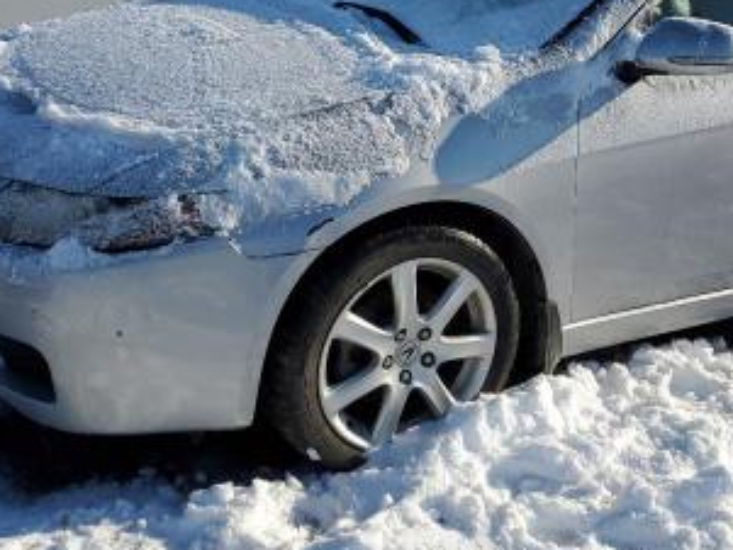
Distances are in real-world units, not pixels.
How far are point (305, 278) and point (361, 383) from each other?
34 cm

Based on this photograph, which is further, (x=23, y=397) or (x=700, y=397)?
(x=700, y=397)

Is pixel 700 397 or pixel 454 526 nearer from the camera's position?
pixel 454 526

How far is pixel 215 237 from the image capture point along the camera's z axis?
3.23 metres

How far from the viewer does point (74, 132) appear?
3395 millimetres

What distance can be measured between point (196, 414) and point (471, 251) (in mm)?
828

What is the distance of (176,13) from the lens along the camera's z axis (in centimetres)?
429

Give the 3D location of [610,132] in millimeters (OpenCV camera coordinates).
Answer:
(693, -405, 3713)

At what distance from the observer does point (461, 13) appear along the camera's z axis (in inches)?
158

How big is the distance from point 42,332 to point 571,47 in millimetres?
1626

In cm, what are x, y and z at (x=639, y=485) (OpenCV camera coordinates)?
(71, 55, 345)

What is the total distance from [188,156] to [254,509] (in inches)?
34.8

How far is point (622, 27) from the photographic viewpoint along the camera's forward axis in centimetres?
379

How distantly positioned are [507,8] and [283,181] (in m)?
1.08

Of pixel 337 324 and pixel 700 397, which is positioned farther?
pixel 700 397

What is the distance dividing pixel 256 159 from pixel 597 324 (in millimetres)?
1200

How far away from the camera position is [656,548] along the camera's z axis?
3230 mm

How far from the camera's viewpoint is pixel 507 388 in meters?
3.90

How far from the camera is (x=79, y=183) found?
3.27 m

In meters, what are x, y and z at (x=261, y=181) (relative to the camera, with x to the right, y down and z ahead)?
(-0.25, -0.23, 3.27)

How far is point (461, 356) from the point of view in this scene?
12.0 ft
